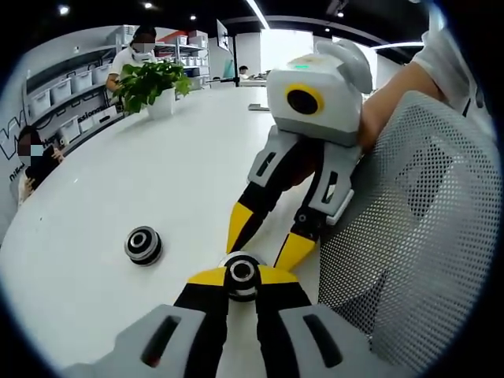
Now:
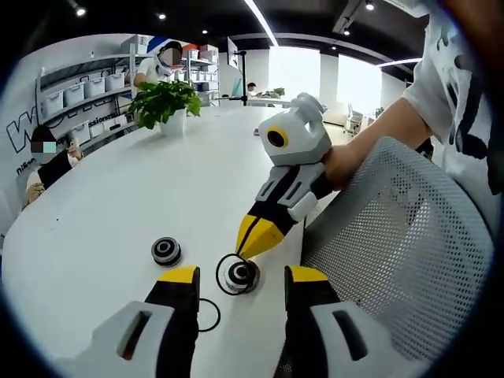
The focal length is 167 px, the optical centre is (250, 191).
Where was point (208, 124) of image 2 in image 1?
[198, 105]
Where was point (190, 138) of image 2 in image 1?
[179, 120]
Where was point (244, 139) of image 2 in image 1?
[236, 117]
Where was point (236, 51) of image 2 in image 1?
[226, 33]
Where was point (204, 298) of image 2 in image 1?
hidden
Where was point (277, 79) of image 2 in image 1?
[269, 62]
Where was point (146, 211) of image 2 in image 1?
[125, 197]
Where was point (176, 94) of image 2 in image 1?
[162, 73]
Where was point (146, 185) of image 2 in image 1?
[129, 169]
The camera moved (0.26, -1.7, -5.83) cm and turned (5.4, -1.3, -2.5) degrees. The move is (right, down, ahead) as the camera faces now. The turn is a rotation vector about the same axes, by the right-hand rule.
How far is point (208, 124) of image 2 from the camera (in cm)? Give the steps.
Match in image 1: (198, 105)
Lens distortion: too large to triangulate
Depth by eye ≈ 89.0 cm
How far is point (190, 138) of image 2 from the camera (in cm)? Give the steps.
Match in image 1: (179, 120)
Lens distortion: too large to triangulate
Depth by eye ≈ 67.2 cm
